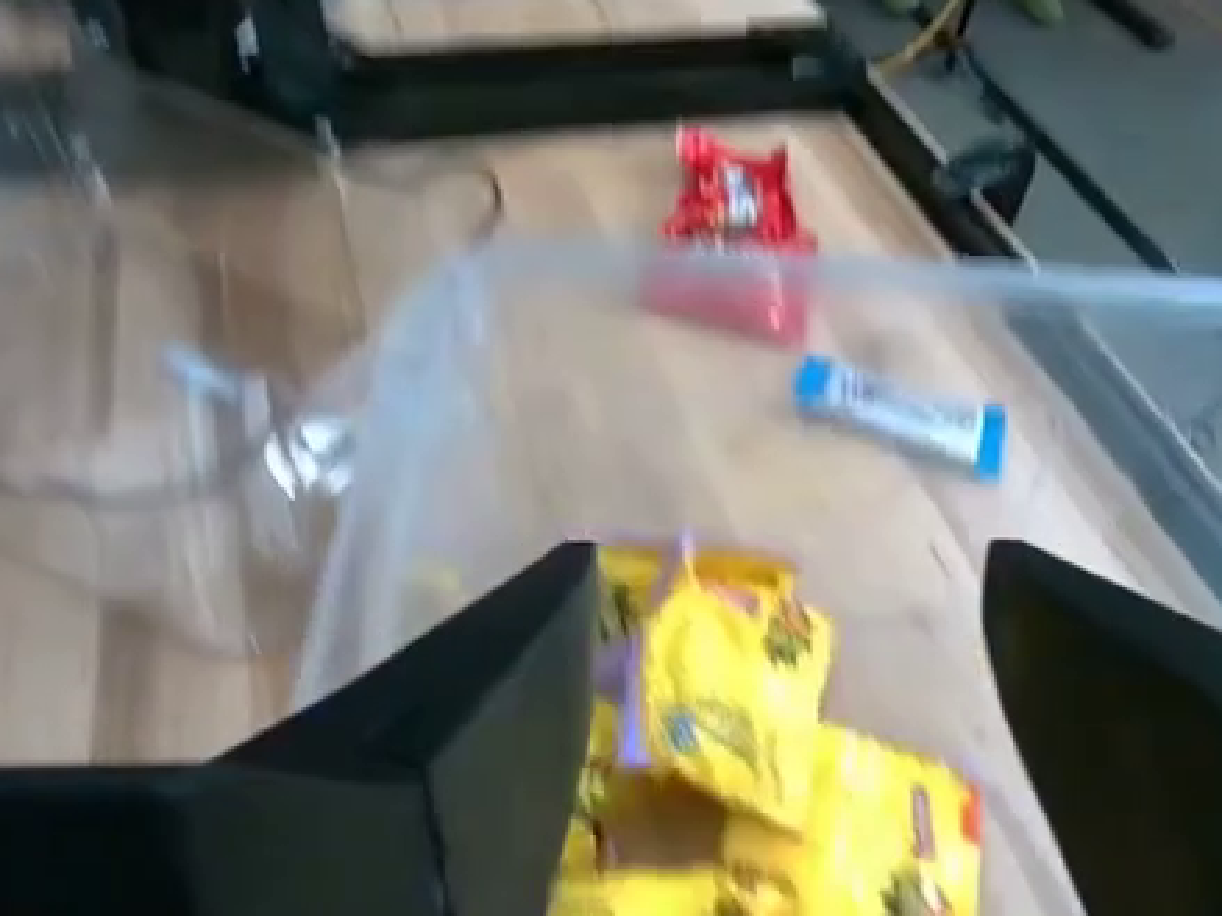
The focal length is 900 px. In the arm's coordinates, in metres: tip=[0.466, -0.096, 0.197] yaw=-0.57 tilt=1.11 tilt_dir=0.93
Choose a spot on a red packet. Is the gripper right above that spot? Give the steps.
Red packet: pixel (730, 201)
Where the gripper would land: below the image
Gap right in the image ≈ 0.020 m
Gap up in the image ≈ 0.348 m
Image right, in the arm's axes = (cos(yaw), sin(yaw)) = (cos(-0.57), sin(-0.57)) = (0.842, -0.540)
Image up, in the arm's axes = (-sin(yaw), cos(yaw)) = (0.540, 0.842)
Move = gap right · image right + gap up · image up = 0.020 · (0.842, -0.540) + 0.348 · (0.540, 0.842) = (0.205, 0.282) m
Target = tip + move = (0.466, -0.096) + (0.205, 0.282) = (0.671, 0.186) m
Distance to move = √(0.205² + 0.282²) = 0.349 m
Lined up (within 0.02 m)? 0.349 ≥ 0.02, so no
